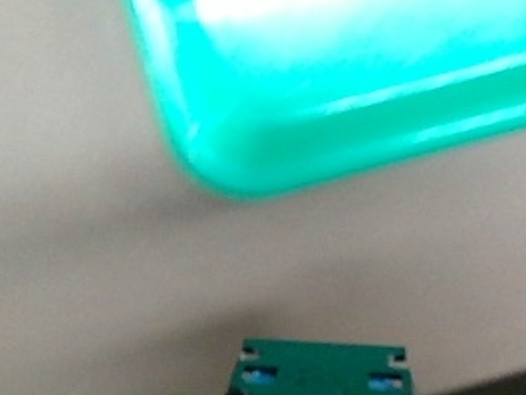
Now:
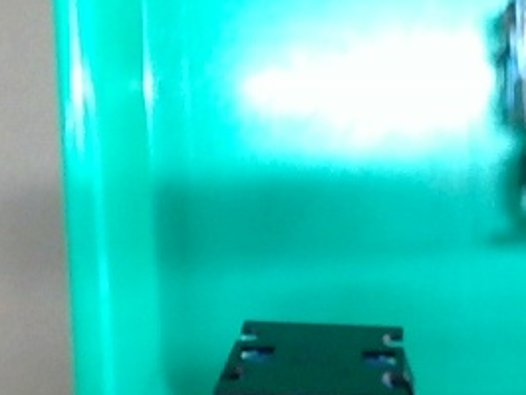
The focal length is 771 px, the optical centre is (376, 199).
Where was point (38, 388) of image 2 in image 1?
[121, 135]
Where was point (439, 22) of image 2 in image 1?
out of view
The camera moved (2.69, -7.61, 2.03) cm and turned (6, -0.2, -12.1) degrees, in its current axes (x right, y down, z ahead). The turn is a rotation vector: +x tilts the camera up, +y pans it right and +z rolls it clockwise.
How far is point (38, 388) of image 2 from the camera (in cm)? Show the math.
In image 1: (121, 135)
Lens distortion: small
Without the rotation = (121, 135) rotated by (-6, 0.2, 12.1) degrees = (136, 164)
Shift in y = 164 - 388 = -224 px
Pixels from centre = 164 - 199 = -35 px
Depth = (focal length · move down - pixels from centre · move ahead) / shift = (771 · (-7.61) - (-35) · 2.03) / (-224) = (-5867.31 - (-71.05)) / (-224) = -5796.26 / (-224) = 25.9 cm
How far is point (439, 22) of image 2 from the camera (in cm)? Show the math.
In image 1: out of view, so can't triangulate
Estimated depth ≈ 25.2 cm
